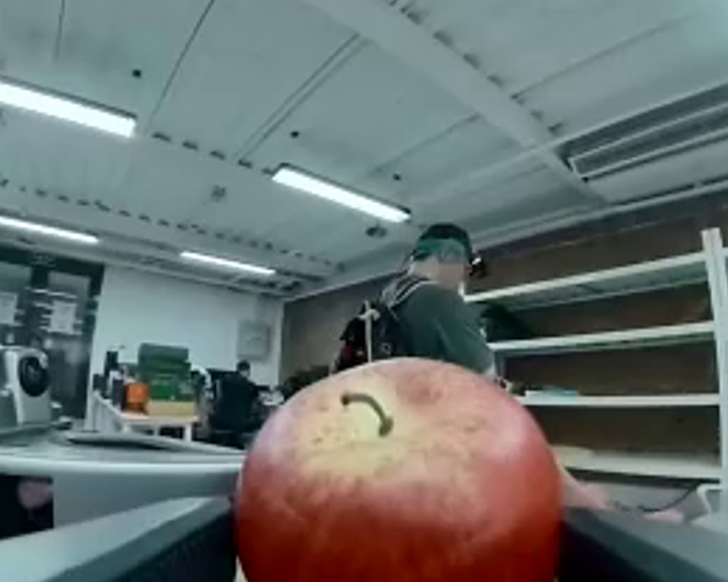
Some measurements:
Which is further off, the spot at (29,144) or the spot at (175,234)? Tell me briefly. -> I'd go with the spot at (175,234).
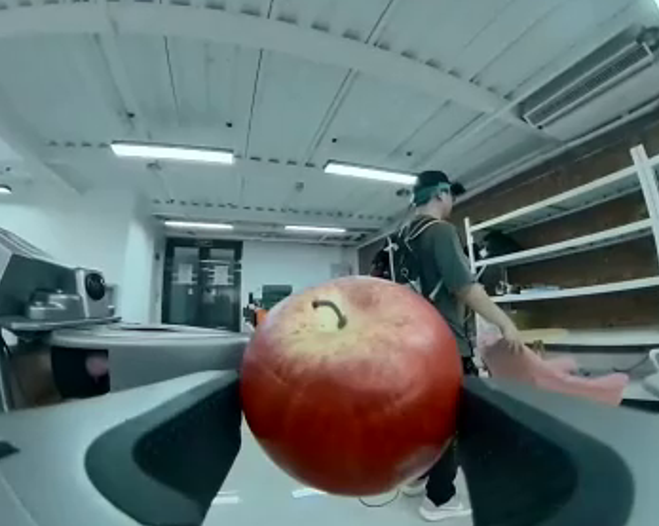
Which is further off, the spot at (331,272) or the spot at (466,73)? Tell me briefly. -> I'd go with the spot at (331,272).
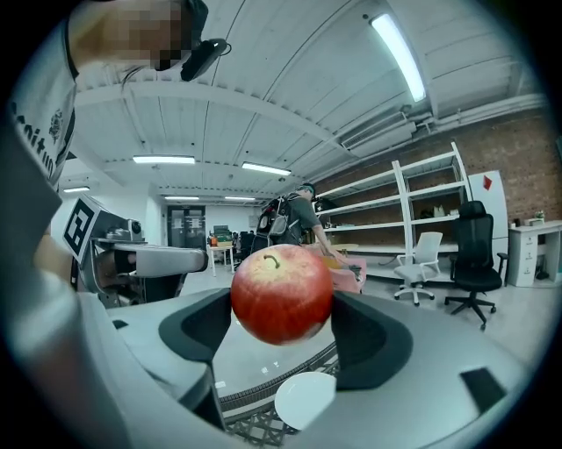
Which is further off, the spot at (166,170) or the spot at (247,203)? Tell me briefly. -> I'd go with the spot at (247,203).
